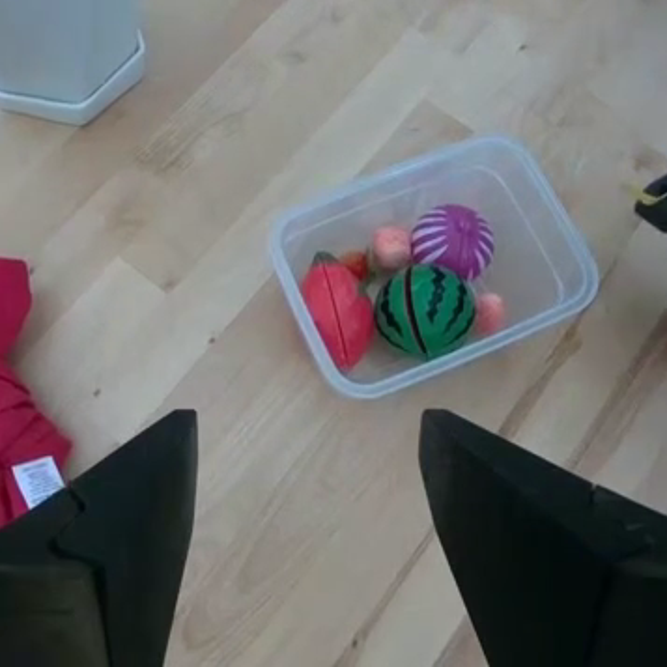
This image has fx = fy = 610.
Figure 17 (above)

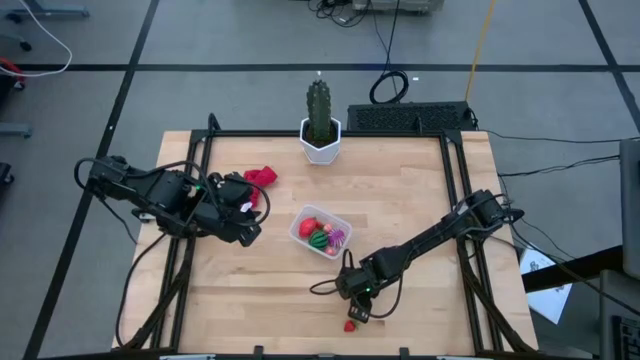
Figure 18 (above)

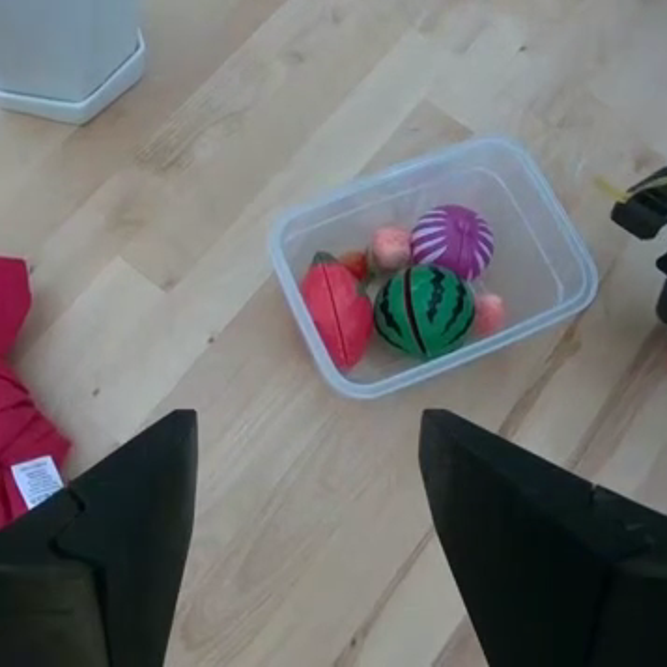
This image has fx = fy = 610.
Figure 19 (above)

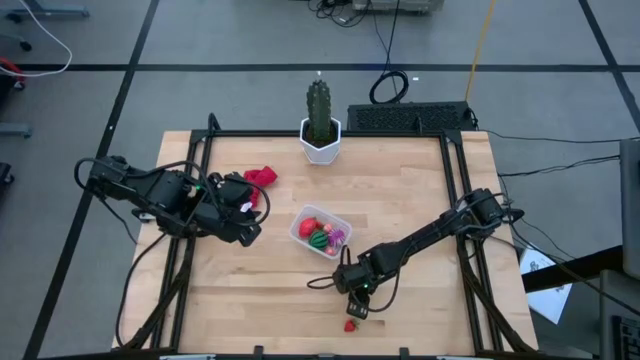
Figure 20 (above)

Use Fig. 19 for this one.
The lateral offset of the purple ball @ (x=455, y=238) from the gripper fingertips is 11.7 cm to the right.
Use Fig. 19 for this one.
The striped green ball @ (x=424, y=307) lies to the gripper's right.
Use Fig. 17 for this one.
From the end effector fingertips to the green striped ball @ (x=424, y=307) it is 27.3 cm.
